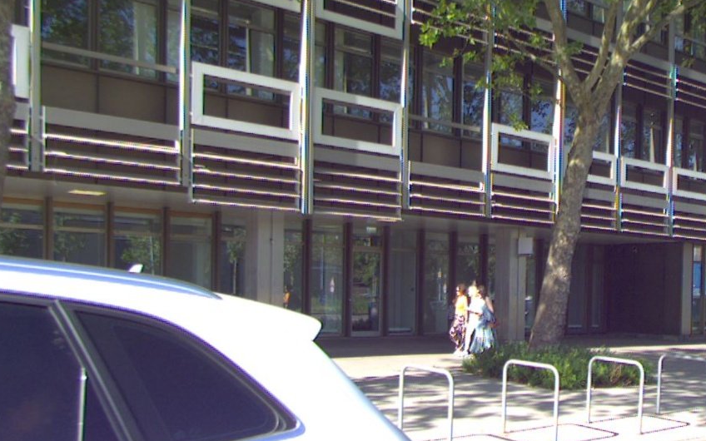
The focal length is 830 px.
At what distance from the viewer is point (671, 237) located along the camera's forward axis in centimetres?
2649

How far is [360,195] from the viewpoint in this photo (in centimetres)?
1798

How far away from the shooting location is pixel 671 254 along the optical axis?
26.4m

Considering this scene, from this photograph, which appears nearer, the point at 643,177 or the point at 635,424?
the point at 635,424

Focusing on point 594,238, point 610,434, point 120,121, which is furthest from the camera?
point 594,238

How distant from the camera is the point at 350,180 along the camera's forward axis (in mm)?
18056

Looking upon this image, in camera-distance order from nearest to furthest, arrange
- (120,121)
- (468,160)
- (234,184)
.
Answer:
(120,121) → (234,184) → (468,160)

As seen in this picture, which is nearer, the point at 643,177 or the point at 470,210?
the point at 470,210

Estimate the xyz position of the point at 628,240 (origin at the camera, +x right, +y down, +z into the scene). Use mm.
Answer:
(9631, 631, 27918)

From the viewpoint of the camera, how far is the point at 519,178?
20487 mm

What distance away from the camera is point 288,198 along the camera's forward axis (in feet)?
59.6

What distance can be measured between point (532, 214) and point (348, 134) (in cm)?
522

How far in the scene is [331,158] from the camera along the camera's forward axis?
1760cm

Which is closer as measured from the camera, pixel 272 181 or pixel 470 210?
pixel 272 181

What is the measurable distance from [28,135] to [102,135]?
1.82 metres

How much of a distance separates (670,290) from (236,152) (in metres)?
15.9

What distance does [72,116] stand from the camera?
1493 cm

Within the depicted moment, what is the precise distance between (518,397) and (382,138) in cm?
896

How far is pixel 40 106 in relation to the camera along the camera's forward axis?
14.8m

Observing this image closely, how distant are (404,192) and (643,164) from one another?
33.5 ft

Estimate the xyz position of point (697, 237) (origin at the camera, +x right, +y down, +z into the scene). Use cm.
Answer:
(1147, 48, 2639)

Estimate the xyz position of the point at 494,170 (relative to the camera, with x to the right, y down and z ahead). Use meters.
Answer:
(3.47, -1.18, 20.10)

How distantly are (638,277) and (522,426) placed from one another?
19505 mm
